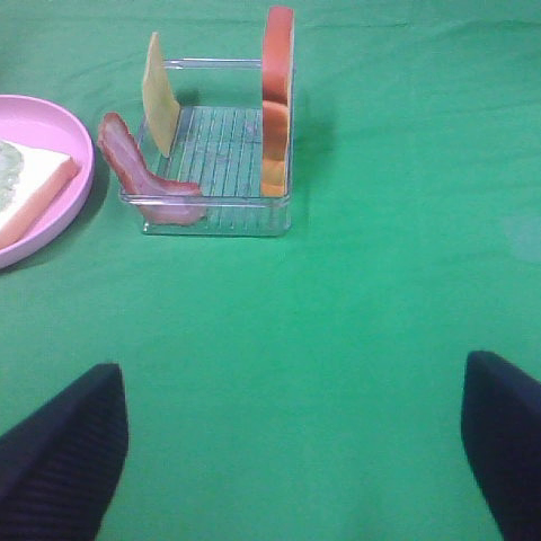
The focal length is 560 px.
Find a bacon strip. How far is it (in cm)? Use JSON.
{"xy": [115, 141], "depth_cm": 42.9}
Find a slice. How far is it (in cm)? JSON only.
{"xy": [160, 106], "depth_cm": 52.4}
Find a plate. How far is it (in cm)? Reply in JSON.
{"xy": [30, 121], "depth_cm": 54.4}
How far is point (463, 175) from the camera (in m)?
0.518
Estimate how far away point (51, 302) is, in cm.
42.8
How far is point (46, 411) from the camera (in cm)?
9.4
